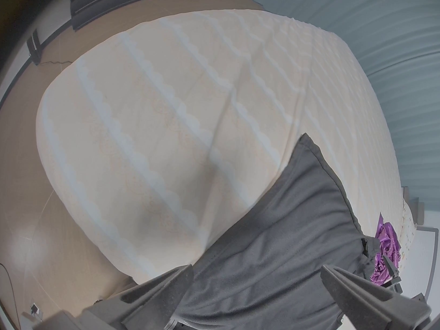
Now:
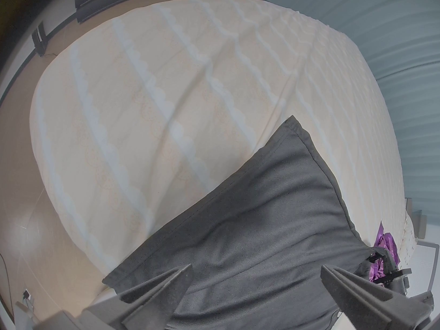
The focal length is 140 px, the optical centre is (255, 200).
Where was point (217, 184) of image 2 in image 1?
[254, 200]
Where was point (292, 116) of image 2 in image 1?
[305, 134]
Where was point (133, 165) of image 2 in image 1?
[183, 190]
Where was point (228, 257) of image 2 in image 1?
[267, 257]
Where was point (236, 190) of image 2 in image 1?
[271, 203]
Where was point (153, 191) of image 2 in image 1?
[205, 211]
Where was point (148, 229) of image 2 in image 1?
[203, 244]
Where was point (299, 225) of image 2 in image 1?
[316, 224]
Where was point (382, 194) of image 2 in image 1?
[380, 187]
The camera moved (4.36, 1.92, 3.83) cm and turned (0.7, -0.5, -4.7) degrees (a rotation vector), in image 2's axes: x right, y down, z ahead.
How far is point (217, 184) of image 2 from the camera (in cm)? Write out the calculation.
Same point in image 1: (254, 200)
Lens distortion: small
With the camera's turn undone = (254, 200) rotated by (-0.7, 0.5, 4.7) degrees = (255, 202)
Disparity in x = 255 - 217 = 38 px
Pixels from centre = 255 - 255 = 0 px
Depth = (focal length × move right - pixels from centre × move ahead) / disparity = (140 × 4.36 - 0 × 3.83) / 38 = (610.4 - 0) / 38 = 610.4 / 38 = 16.1 cm
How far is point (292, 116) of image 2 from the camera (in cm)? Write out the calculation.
Same point in image 1: (305, 134)
Lens distortion: too large to triangulate
Estimated depth ≈ 19.0 cm
